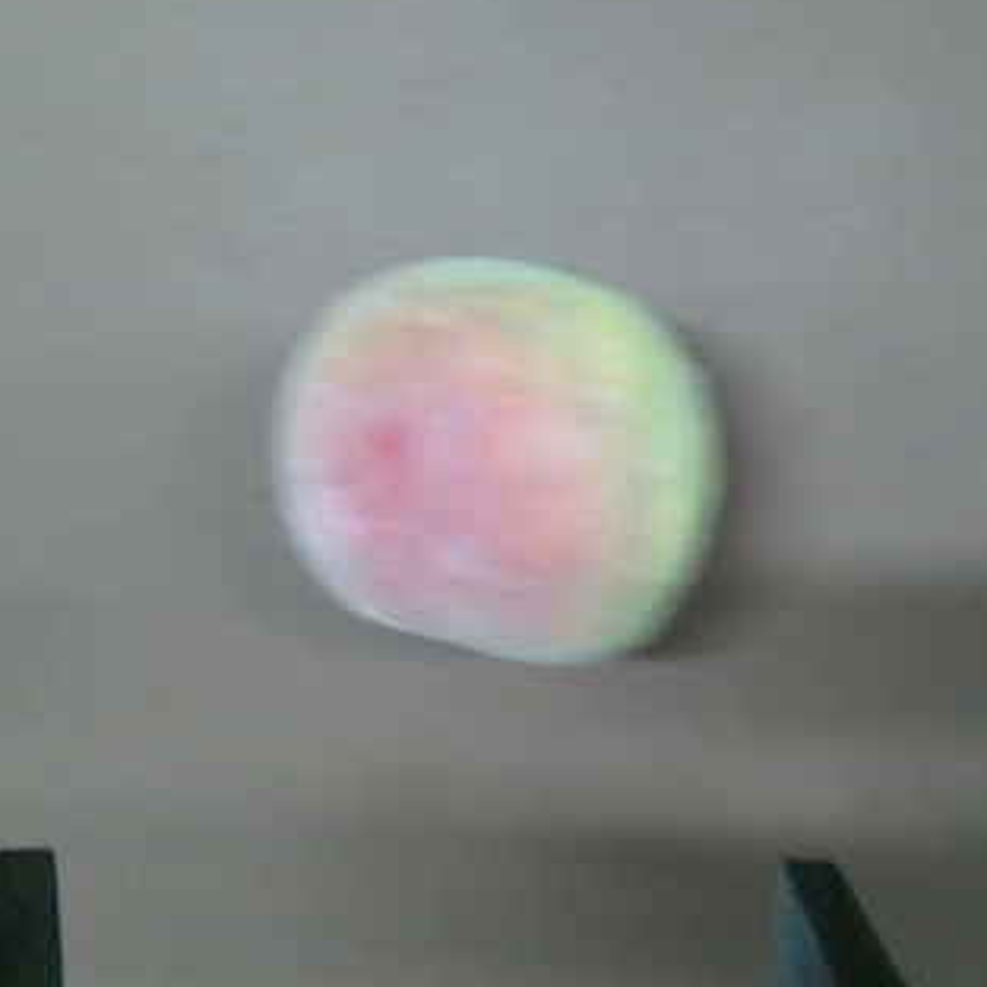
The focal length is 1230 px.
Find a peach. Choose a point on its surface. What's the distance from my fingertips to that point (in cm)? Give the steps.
Where the fingertips would meet: pixel (427, 884), depth ≈ 16.4 cm
Peach: pixel (495, 463), depth ≈ 19.4 cm
Ahead = object depth - fingertip depth = 19.4 - 16.4 = 3.0 cm
Right of the fingertips ≈ 0.9 cm
Down from the fingertips ≈ -5.6 cm
Total distance = √(ahead² + right² + down²) = √(3.0² + 0.9² + (-5.6)²) = 6.4 cm
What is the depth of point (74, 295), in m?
0.283
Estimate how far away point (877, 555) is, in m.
0.245
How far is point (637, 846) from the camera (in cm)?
25.5
